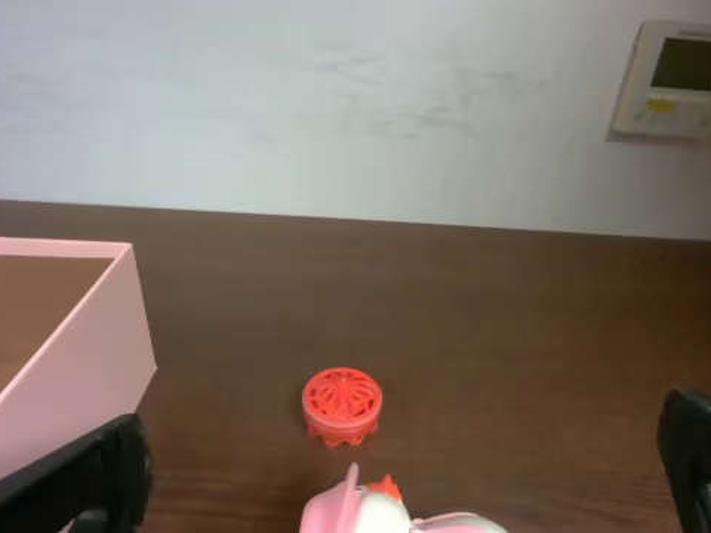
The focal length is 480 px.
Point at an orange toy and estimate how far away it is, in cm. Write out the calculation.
Position in the image: (341, 393)
Edges: (304, 407), (379, 407)
Size in the image = 379 - 304 = 75 px
Physical size ~ 4.8 cm
Depth = focal length * physical size / size in the image = 480 * 4.8 / 75 = 30.7 cm
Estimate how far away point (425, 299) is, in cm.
46.5
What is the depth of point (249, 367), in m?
0.361
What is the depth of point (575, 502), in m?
0.283
